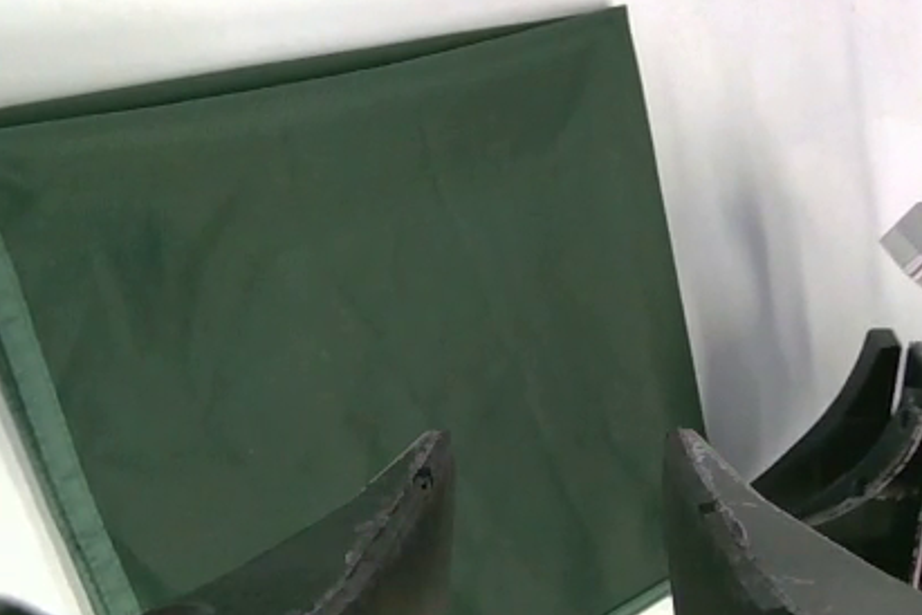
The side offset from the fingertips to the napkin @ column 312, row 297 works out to 7.9 cm left.
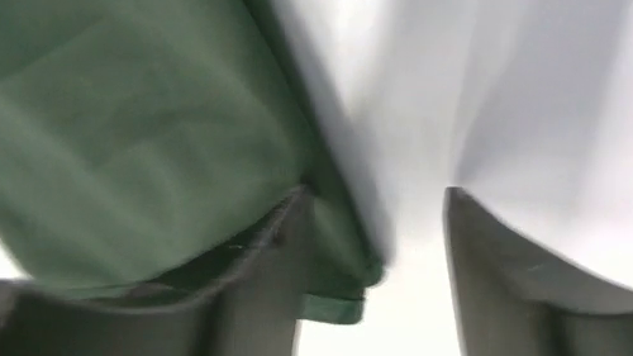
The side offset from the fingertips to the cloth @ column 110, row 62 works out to 9.4 cm left.
